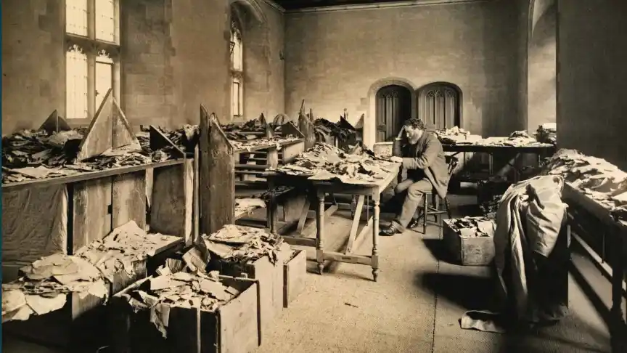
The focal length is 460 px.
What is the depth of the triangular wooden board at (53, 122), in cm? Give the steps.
Edge pixels: (39, 128), (58, 112)
Real size ≈ 26.1 cm
Apparent size = √((58 - 39)² + (128 - 112)²) = 25 px
Distance from the camera = focal length · real size / apparent size = 460 · 26.1 / 25 = 480.2 cm
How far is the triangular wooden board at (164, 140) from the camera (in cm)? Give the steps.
Edge pixels: (149, 125), (185, 158)
Real size ≈ 42.6 cm
Apparent size = √((185 - 149)² + (158 - 125)²) = 49 px
Distance from the camera = focal length · real size / apparent size = 460 · 42.6 / 49 = 399.9 cm
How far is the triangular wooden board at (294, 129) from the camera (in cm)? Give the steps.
Edge pixels: (281, 133), (304, 135)
Real size ≈ 34.4 cm
Apparent size = √((304 - 281)² + (135 - 133)²) = 23 px
Distance from the camera = focal length · real size / apparent size = 460 · 34.4 / 23 = 688.0 cm
